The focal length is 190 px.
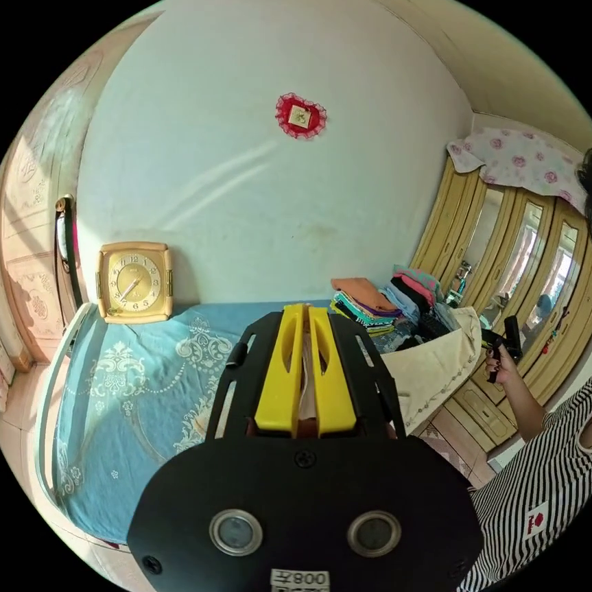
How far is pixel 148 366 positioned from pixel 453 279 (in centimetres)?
242.5

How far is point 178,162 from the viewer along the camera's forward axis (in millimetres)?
759

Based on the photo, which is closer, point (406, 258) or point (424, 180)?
point (424, 180)

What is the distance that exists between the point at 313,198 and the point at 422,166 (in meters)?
1.308

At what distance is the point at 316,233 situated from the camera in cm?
135.7

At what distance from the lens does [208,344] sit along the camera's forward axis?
928 millimetres

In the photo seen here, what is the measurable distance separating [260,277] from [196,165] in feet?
2.635

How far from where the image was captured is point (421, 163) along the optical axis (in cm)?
139.3

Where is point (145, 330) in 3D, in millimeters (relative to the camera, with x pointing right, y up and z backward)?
(-826, -170, -866)

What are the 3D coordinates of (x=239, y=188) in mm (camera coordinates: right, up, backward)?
(-323, 604, -984)

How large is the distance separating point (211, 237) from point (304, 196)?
0.627 m

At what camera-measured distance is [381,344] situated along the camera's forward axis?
1.274 meters

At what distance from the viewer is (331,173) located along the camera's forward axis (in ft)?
3.800

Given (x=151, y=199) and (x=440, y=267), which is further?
(x=440, y=267)

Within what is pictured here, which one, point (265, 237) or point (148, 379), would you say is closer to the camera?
point (148, 379)

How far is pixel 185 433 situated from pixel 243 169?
4.107 ft

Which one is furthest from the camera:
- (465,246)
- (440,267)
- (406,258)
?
(406,258)

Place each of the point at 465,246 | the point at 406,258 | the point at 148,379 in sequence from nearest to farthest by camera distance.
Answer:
the point at 148,379, the point at 465,246, the point at 406,258

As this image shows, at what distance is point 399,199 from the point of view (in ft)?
4.963

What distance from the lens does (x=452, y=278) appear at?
152.1 centimetres

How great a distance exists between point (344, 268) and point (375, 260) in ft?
1.244

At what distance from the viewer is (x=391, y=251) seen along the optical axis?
179.3cm

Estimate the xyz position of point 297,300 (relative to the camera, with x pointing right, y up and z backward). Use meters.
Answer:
(0.009, -0.029, -1.506)
